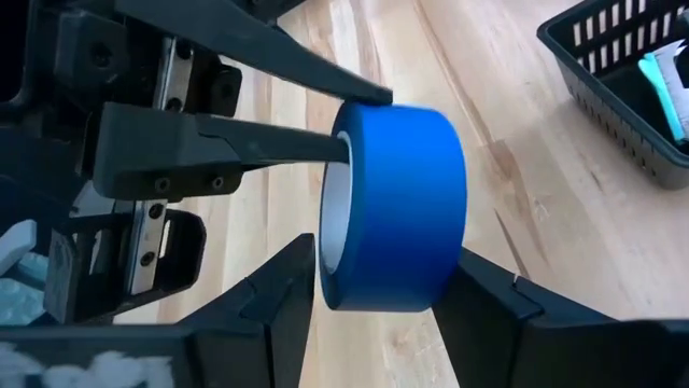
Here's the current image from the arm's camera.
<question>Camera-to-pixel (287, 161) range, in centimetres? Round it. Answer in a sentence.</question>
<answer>The distance from the camera to pixel (287, 161) comes out to 10 cm.</answer>
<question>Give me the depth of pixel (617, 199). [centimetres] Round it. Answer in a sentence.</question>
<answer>The picture puts pixel (617, 199) at a depth of 19 cm.</answer>
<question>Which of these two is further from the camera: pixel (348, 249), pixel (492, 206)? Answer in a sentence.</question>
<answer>In this photo, of pixel (348, 249) and pixel (492, 206), the more distant one is pixel (492, 206).</answer>
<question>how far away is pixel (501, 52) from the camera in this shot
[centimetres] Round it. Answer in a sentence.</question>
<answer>Looking through the camera, pixel (501, 52) is about 27 cm away.</answer>
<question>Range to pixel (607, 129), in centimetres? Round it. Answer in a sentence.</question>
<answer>The z-distance from the camera to pixel (607, 129) is 20 cm.</answer>
